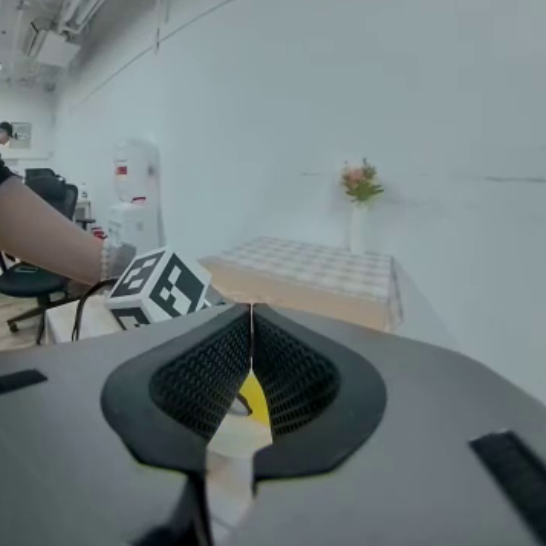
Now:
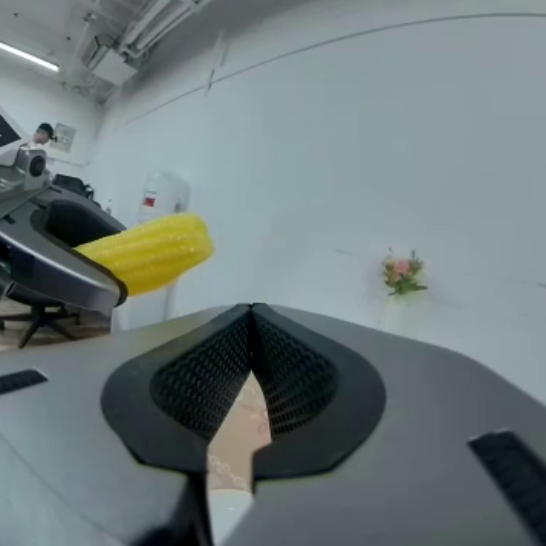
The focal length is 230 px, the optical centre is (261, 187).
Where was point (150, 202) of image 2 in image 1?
[123, 170]
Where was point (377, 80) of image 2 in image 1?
[316, 12]
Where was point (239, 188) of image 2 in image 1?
[204, 137]
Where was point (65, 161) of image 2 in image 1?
[28, 158]
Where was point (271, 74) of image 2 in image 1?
[216, 22]
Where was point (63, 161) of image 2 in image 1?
[27, 158]
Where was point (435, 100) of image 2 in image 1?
[372, 24]
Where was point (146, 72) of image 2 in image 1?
[89, 46]
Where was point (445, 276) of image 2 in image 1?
[399, 179]
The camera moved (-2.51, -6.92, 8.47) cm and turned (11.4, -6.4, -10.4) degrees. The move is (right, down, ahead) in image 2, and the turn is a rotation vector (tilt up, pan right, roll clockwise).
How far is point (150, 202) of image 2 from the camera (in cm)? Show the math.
Match in image 1: (123, 170)
Lens distortion: too large to triangulate
Depth ~ 140.2 cm
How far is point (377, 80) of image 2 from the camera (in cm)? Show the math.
Match in image 1: (316, 12)
Lens distortion: too large to triangulate
Depth ~ 86.4 cm
